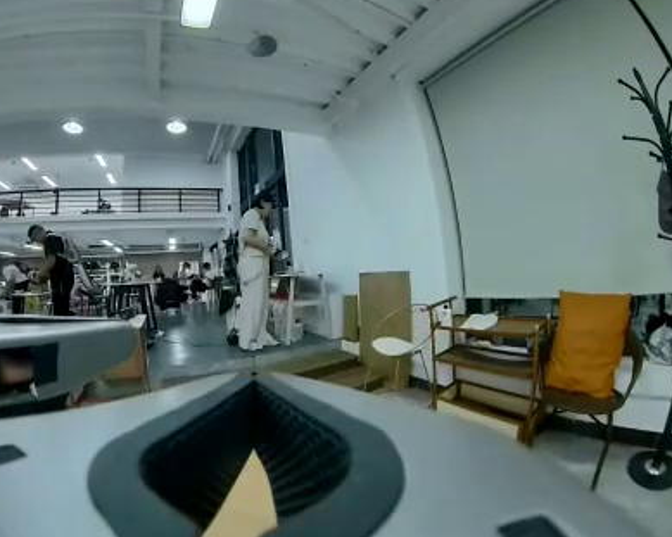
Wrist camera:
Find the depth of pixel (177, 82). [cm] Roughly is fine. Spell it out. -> one hundred seventy-three centimetres
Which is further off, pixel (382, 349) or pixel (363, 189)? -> pixel (363, 189)
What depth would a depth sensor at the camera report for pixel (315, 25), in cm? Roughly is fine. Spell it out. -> one hundred fifty-six centimetres
